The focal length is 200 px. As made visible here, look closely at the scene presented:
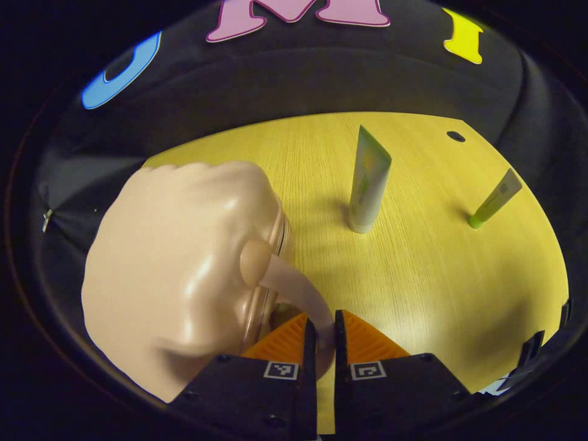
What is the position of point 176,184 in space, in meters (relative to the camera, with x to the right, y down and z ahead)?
(-0.095, -0.033, 0.135)

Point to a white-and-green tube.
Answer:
[368, 184]

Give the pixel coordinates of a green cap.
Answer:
(475, 222)

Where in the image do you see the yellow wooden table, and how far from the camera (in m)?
(437, 269), 0.191 m

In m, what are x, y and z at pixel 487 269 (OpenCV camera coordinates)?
(0.267, 0.080, 0.165)

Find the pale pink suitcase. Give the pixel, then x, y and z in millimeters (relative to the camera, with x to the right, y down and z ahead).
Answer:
[179, 269], at (-65, 30, 93)

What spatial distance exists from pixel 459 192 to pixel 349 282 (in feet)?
0.86

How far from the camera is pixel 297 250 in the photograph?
0.24 m

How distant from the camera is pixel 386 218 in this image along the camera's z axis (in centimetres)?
24.7

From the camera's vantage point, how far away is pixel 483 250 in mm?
183

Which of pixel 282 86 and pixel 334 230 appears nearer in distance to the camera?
pixel 334 230

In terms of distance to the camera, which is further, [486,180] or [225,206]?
[486,180]

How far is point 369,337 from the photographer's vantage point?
0.293 ft

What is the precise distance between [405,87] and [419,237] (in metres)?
0.44

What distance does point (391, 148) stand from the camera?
32.7 centimetres

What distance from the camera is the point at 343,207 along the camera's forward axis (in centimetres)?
27.0

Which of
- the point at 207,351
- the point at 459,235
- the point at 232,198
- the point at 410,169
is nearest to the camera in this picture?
the point at 207,351

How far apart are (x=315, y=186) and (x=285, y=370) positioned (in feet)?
0.91

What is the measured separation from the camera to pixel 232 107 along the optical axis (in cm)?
39.9

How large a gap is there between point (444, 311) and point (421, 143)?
0.37 m

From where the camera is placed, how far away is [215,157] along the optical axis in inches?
15.91
